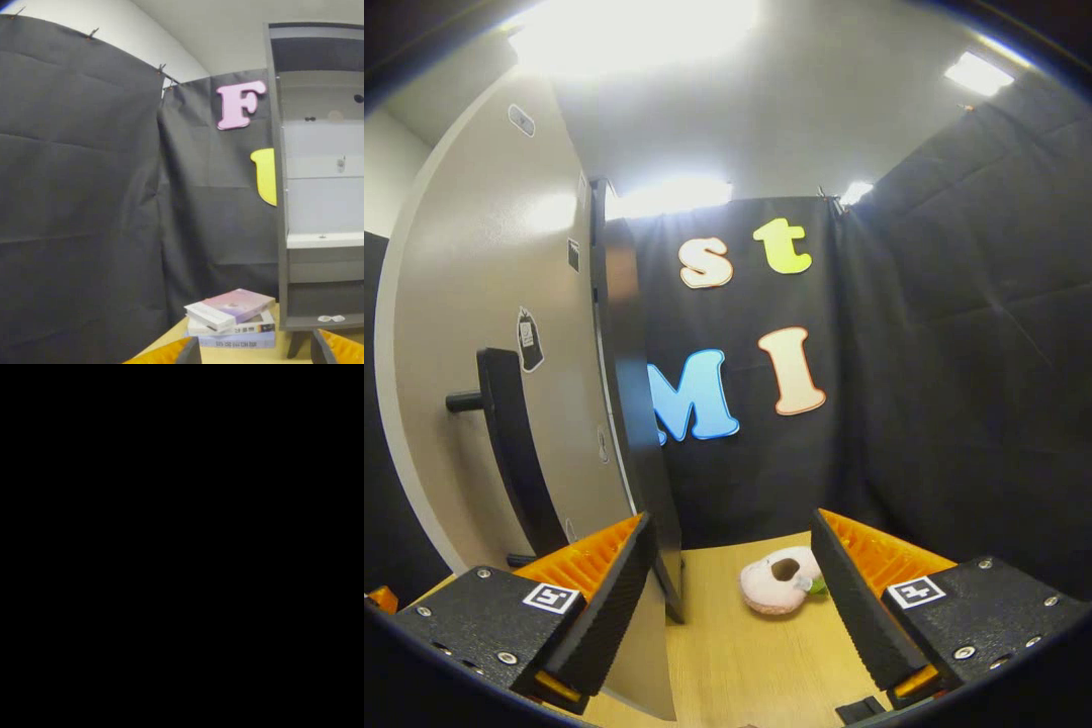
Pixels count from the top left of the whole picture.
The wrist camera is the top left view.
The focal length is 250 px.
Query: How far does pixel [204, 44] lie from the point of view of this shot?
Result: 2.657 metres
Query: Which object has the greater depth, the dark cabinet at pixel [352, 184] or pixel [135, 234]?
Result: pixel [135, 234]
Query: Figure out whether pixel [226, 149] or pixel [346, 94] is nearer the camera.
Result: pixel [346, 94]
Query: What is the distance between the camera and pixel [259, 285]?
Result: 0.945 metres
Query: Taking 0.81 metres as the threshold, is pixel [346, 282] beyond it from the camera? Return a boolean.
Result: false
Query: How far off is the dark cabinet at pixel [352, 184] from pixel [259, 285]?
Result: 0.659 metres
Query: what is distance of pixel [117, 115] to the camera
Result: 1.175 metres
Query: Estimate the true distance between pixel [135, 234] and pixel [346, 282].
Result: 0.912 metres
